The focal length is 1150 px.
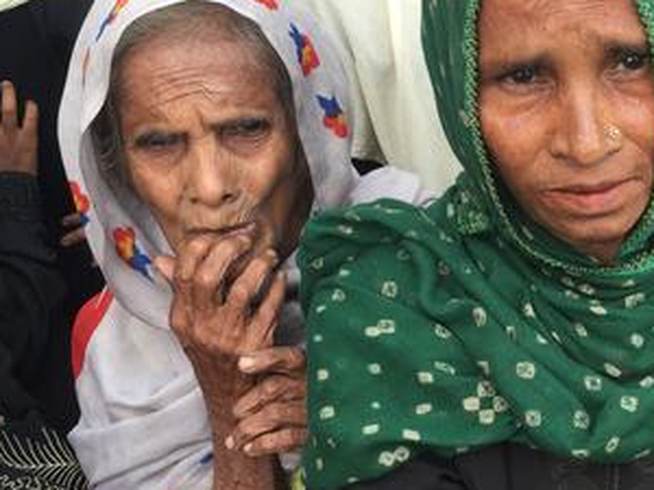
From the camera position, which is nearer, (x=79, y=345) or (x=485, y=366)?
(x=485, y=366)

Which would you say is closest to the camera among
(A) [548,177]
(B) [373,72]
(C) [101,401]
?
(A) [548,177]

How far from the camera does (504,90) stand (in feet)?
4.06

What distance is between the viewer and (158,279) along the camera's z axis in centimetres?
190

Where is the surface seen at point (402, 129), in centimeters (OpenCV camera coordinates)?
(16, -25, 249)

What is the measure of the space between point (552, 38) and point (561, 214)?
19 centimetres

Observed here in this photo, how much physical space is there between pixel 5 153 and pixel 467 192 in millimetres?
1335

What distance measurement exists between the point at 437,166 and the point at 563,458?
125 centimetres

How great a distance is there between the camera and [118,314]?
1.98m

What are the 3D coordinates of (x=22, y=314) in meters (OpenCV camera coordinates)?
(-0.54, 0.13, 2.16)

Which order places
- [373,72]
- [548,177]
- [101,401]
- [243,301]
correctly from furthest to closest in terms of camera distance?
[373,72] > [101,401] > [243,301] > [548,177]

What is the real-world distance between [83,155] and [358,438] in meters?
0.85

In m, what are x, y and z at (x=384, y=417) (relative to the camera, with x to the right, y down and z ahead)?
(0.07, 0.19, 1.30)

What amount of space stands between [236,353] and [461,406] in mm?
403

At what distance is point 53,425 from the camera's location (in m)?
2.19

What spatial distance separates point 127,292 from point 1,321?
0.33 meters

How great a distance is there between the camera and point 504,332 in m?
1.29

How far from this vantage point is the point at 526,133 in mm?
1228

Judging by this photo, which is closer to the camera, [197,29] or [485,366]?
[485,366]

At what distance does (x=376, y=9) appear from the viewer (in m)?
2.52

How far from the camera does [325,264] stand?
1438mm

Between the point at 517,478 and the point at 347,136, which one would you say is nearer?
the point at 517,478

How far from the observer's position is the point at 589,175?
1.21 meters
